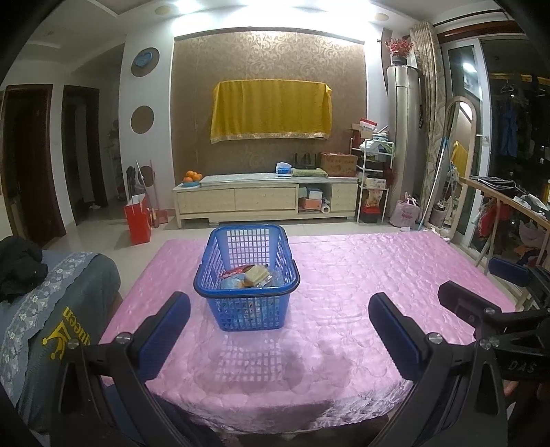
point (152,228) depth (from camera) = 71.6 inches.
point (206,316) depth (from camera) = 16.0 inches.
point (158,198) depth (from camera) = 78.8 inches.
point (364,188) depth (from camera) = 72.5 inches.
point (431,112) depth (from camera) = 56.3 inches.
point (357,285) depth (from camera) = 19.9 inches.
